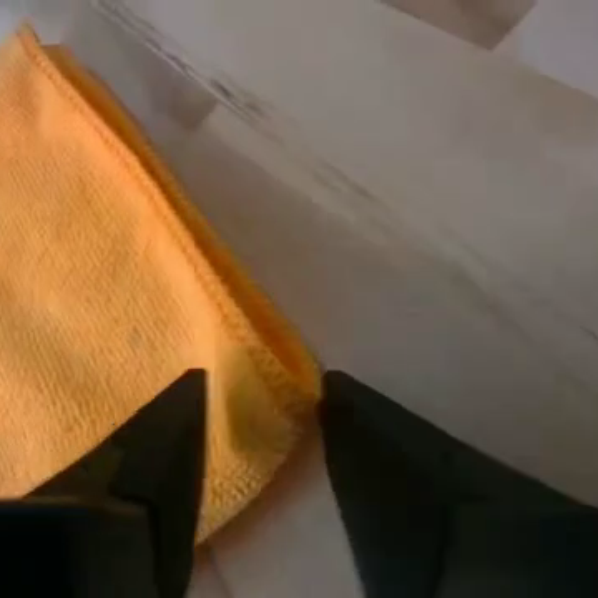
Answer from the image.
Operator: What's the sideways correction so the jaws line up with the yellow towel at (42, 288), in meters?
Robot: left 0.067
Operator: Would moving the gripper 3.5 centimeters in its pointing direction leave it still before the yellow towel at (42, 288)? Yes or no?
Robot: Yes.
